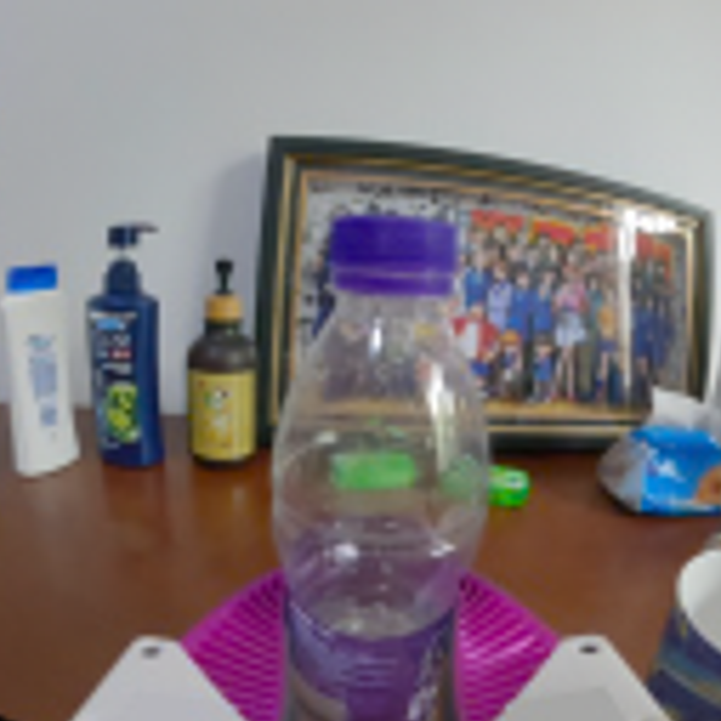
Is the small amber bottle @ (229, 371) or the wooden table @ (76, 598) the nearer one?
The nearer one is the wooden table.

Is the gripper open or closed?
Open

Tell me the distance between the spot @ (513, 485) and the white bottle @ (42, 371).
I'd say 461 mm.

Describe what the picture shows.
A clear plastic bottle with a purple cap stands in front of the gripper on a brown table, with a framed group photo, several toiletry bottles, a blue packet and a cup around it.

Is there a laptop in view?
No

